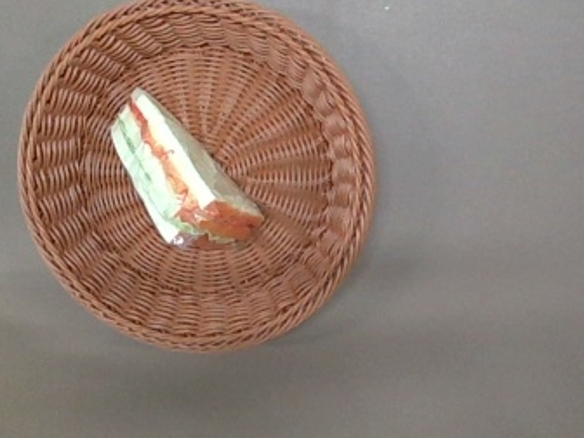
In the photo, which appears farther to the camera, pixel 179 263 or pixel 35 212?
pixel 179 263

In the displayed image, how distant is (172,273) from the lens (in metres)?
0.61

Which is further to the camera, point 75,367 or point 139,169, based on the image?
point 75,367

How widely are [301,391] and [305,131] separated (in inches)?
9.71

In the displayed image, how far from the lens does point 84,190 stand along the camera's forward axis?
607mm

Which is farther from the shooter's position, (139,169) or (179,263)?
(179,263)

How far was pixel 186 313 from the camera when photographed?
600 mm

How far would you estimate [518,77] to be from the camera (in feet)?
1.90

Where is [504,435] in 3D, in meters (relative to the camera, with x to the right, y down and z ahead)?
(0.206, 0.210, 0.633)

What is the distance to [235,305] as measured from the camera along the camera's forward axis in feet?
1.97

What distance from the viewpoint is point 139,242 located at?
612 mm

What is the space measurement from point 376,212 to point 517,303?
15.6 centimetres

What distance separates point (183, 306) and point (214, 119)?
168 millimetres

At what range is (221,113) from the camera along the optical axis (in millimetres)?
584

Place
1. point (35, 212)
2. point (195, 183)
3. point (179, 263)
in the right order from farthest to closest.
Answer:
point (179, 263)
point (35, 212)
point (195, 183)

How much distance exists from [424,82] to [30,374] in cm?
45.8

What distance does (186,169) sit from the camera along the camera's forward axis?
503mm

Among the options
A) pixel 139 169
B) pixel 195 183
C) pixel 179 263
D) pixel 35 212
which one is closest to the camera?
pixel 195 183

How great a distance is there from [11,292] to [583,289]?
0.53 metres

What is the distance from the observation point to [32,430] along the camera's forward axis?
2.171ft

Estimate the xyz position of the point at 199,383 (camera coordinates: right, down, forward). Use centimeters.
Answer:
(-8.9, 15.8, 64.3)

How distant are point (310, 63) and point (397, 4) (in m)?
0.10

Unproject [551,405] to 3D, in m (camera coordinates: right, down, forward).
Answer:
(0.249, 0.179, 0.625)
